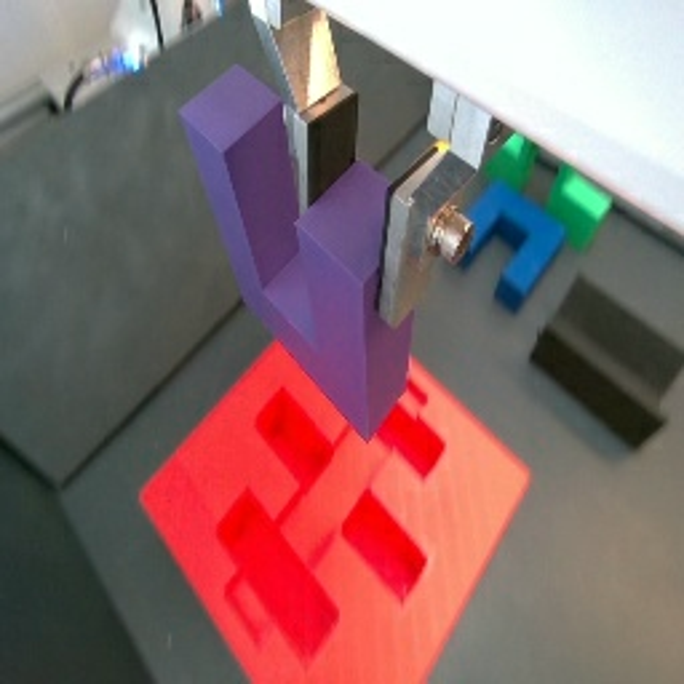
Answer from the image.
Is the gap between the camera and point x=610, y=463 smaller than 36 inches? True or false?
true
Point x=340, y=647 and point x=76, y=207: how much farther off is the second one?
About 3.8 inches.
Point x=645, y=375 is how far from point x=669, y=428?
Just about 1.7 inches.
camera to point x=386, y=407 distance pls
It's 8.2 inches away.
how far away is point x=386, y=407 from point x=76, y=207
I'd say 13.6 inches.
